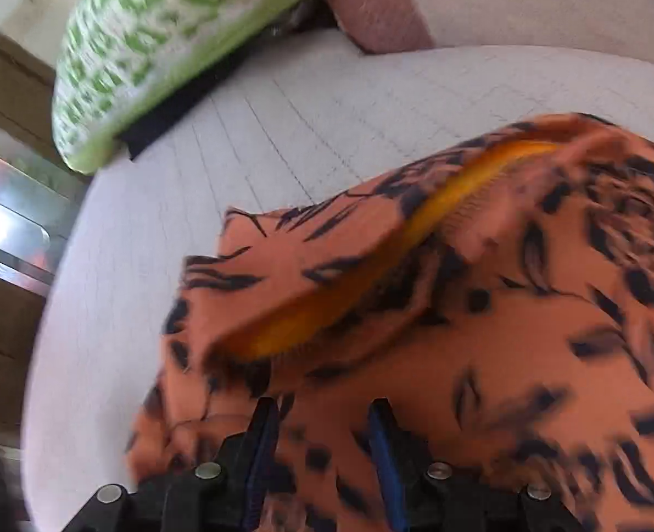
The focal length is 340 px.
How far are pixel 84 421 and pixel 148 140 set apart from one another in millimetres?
361

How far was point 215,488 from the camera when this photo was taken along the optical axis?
63mm

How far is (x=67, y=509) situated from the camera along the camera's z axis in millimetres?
214

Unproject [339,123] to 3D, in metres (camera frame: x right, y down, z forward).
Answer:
(0.010, -0.116, 0.258)

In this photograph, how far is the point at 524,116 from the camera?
0.182 m

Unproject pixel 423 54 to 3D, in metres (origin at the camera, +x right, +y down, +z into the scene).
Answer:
(0.090, -0.205, 0.268)

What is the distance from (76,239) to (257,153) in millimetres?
425

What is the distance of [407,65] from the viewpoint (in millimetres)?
266

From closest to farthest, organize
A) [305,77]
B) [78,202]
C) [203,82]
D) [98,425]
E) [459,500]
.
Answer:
[459,500] < [98,425] < [305,77] < [203,82] < [78,202]

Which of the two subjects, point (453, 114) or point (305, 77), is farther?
point (305, 77)

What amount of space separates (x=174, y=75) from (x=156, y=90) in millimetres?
31

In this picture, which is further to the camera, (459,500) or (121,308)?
(121,308)

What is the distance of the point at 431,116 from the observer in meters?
0.218

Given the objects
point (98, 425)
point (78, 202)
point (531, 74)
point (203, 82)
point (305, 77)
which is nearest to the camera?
point (531, 74)

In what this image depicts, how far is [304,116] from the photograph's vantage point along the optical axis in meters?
0.282

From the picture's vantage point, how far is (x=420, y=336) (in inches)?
5.01

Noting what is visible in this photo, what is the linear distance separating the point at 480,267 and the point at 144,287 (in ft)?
0.908

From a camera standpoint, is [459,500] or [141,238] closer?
[459,500]

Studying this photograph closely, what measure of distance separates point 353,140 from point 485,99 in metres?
0.104

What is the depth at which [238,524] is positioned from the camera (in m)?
0.054

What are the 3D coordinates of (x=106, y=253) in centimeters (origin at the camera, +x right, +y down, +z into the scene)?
(-27.9, -2.6, 36.3)

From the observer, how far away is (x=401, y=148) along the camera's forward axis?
0.707 ft

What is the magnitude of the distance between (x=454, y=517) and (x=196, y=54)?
14.29 inches
